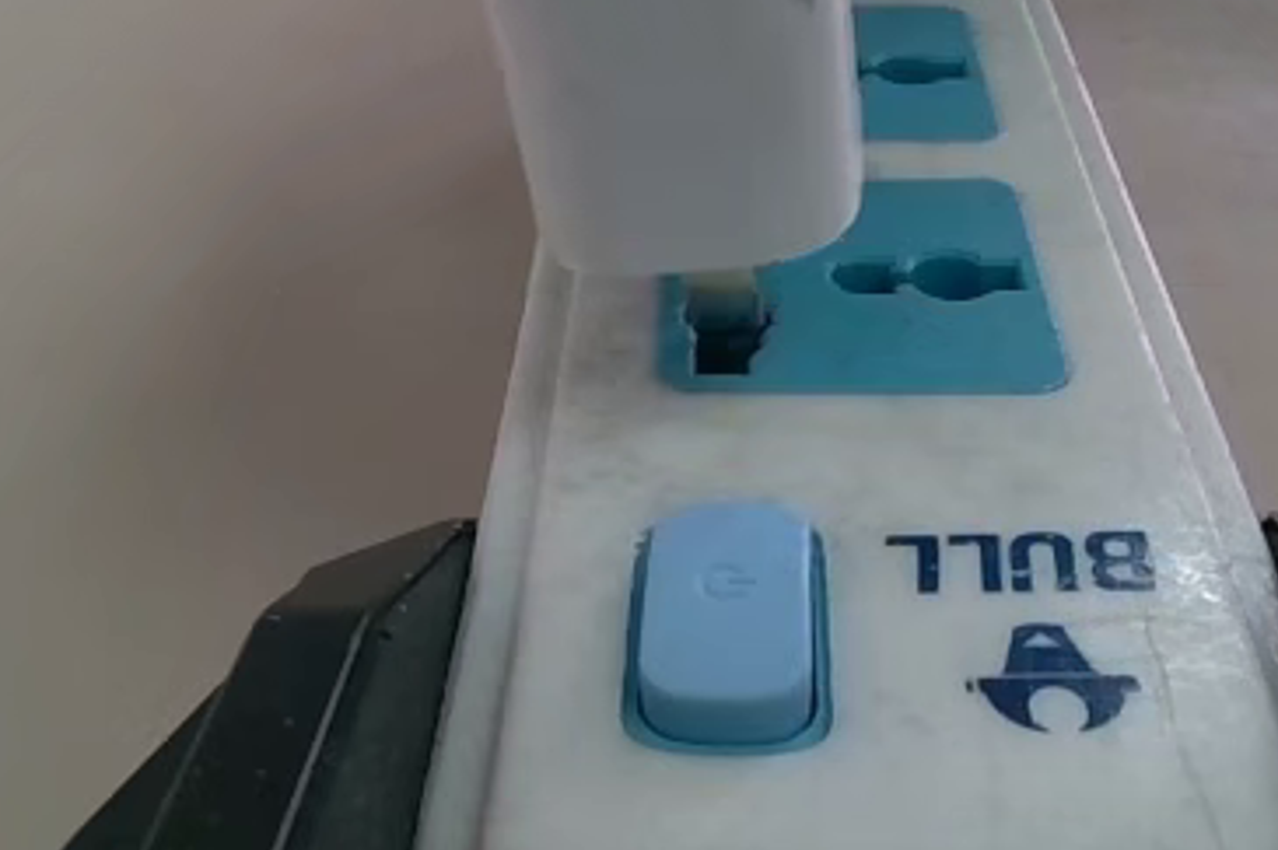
**What's the grasp width for the blue switch seen at x=723, y=645 in cm? Round it.**
approximately 1cm

